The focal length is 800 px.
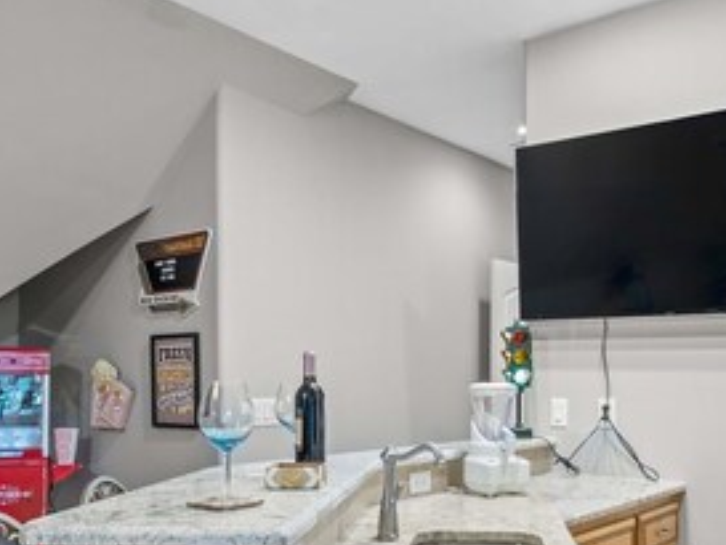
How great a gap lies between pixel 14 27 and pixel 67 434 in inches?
82.9

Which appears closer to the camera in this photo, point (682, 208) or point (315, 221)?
point (682, 208)

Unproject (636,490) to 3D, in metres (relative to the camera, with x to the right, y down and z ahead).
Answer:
(0.98, 0.78, 2.73)

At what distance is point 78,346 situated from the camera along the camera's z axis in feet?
14.7

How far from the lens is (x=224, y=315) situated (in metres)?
3.66

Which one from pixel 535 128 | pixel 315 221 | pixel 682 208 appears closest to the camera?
pixel 682 208

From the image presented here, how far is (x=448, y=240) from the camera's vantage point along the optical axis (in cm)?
509

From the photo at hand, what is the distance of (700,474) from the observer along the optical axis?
114 inches

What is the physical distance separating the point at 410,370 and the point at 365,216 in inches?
36.4

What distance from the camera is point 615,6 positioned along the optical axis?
3.32 m

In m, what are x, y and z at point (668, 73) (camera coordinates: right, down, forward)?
(1.21, -0.77, 3.22)

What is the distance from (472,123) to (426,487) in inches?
105

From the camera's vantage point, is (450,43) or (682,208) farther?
(450,43)

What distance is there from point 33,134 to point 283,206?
45.2 inches

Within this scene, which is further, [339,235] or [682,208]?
[339,235]

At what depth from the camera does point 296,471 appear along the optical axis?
1.92 meters

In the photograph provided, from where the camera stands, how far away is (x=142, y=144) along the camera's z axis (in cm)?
386

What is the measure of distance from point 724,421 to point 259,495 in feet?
6.37

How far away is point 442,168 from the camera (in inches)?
202

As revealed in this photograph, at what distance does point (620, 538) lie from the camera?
8.06ft

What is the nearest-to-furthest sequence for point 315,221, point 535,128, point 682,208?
1. point 682,208
2. point 535,128
3. point 315,221

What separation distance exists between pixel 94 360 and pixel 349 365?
4.58 feet

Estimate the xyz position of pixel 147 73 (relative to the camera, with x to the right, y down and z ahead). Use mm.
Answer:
(-905, -821, 3581)
